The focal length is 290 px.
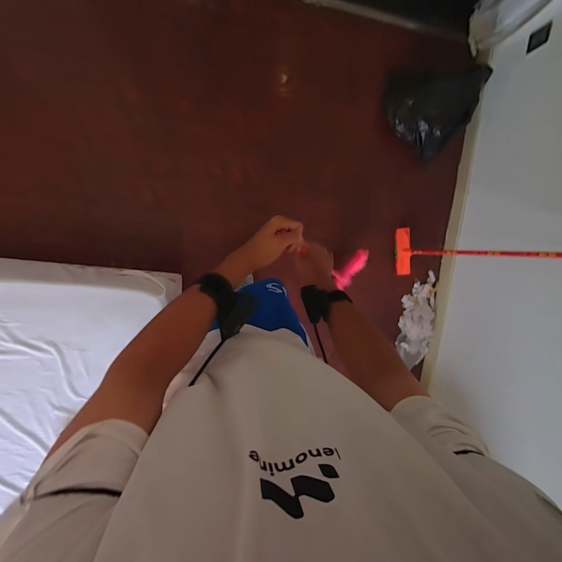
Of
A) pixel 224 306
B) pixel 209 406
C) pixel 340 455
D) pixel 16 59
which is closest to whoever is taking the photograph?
pixel 340 455

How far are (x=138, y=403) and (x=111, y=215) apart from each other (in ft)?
4.435

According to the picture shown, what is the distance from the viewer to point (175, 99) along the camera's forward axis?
4.528ft

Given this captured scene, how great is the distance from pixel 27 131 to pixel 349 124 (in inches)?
59.37

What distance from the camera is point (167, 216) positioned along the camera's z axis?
56.13 inches

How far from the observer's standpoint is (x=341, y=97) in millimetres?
1281

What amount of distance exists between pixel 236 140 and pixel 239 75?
27.7cm

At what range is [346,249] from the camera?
1.477 meters

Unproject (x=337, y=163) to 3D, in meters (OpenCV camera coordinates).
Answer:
(0.257, -0.535, 1.336)

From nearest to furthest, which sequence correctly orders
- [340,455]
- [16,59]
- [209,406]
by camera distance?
1. [340,455]
2. [209,406]
3. [16,59]

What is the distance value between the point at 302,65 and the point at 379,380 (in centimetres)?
141.3

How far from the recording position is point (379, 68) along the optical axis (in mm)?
1306

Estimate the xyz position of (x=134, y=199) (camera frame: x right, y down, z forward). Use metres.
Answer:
(-0.708, -0.393, 1.411)

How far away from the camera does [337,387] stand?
33.1 centimetres

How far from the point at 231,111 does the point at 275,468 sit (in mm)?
1488

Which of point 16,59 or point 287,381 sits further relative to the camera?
point 16,59

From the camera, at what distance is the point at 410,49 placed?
1242 millimetres

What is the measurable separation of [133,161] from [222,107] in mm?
503

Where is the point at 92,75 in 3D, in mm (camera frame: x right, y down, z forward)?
(-872, -946, 1349)

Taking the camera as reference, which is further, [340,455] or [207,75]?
[207,75]

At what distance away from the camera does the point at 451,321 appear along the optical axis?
5.008ft

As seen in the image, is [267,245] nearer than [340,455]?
No

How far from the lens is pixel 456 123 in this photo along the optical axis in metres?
1.353
